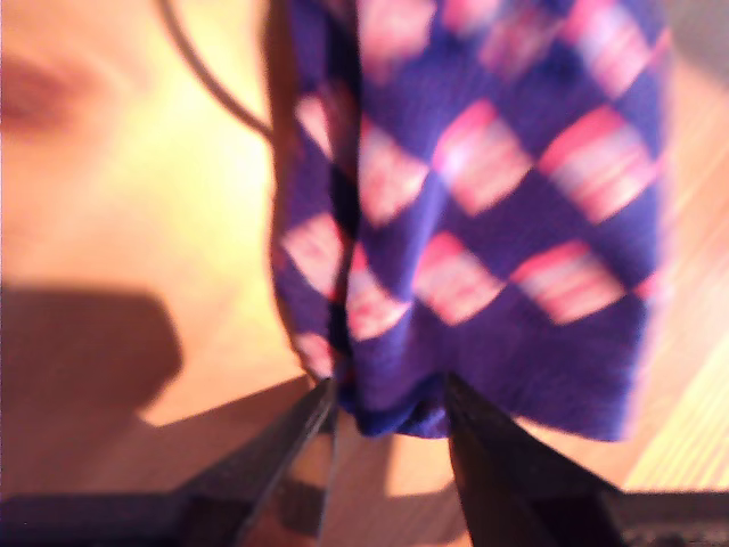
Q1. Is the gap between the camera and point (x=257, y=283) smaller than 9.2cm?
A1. no

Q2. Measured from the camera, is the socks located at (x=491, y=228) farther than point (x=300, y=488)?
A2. yes

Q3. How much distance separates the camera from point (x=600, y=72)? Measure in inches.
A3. 4.3

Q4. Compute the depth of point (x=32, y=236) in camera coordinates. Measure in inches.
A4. 4.7

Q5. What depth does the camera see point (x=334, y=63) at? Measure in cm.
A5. 11.1

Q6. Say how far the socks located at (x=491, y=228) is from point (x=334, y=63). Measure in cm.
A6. 5.0

